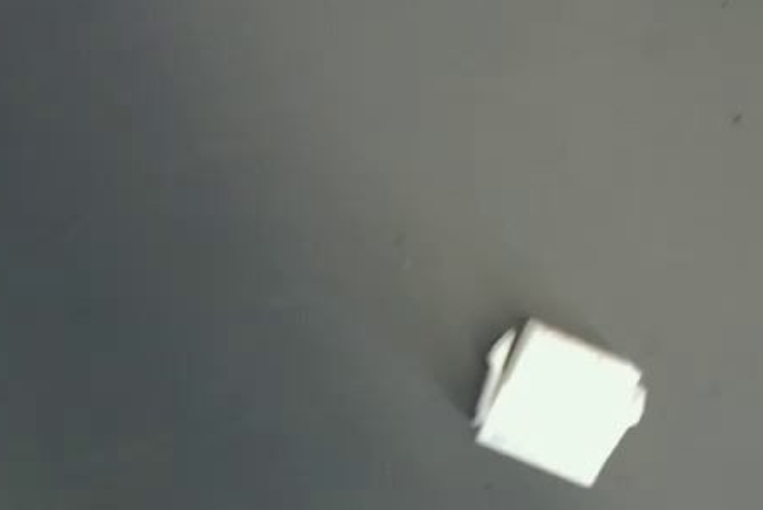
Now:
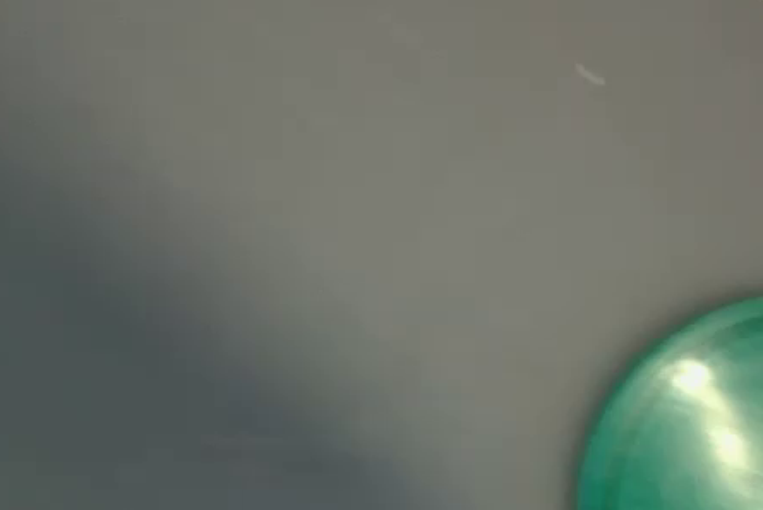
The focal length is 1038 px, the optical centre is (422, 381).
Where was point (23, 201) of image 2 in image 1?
out of view
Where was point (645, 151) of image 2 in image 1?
out of view
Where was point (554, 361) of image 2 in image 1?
out of view
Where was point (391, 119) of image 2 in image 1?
out of view
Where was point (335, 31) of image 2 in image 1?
out of view
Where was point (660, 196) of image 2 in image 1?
out of view
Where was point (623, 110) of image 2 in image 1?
out of view
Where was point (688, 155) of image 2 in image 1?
out of view
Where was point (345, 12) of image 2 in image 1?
out of view
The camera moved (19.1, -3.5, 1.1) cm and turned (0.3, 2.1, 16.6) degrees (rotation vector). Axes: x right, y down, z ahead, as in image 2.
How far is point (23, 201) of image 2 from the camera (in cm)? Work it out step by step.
Match in image 1: out of view, so can't triangulate
Depth ≈ 19.8 cm
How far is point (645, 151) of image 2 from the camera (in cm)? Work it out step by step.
Match in image 1: out of view, so can't triangulate
Depth ≈ 21.8 cm
